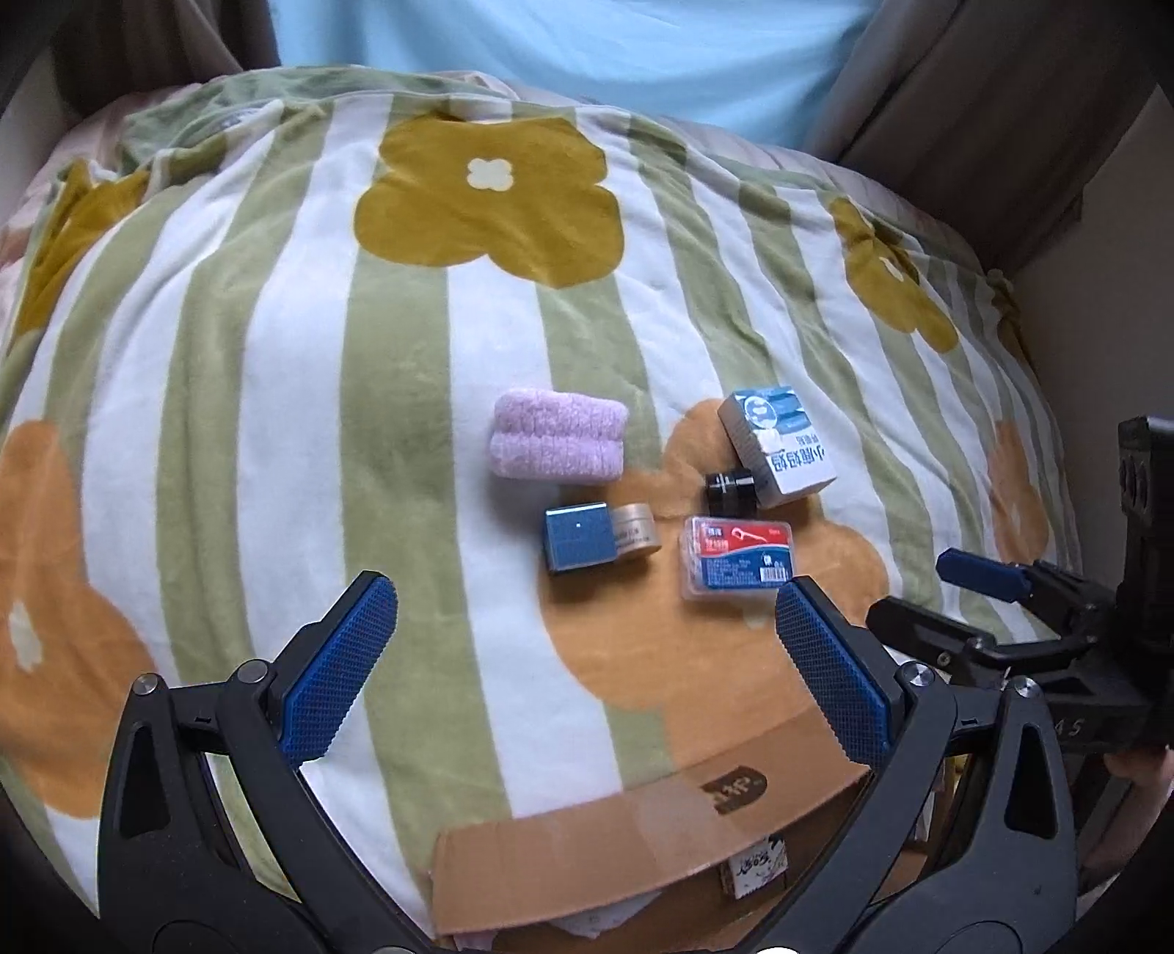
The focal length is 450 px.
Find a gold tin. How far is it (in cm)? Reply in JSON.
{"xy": [637, 529], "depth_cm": 27.7}
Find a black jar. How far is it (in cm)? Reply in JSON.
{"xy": [731, 491], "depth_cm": 30.3}
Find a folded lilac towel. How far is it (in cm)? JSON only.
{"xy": [560, 437], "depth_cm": 27.0}
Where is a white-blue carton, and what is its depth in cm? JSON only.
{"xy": [780, 447], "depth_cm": 31.0}
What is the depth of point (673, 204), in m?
0.430
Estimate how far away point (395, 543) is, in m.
0.251
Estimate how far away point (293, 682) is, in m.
0.062
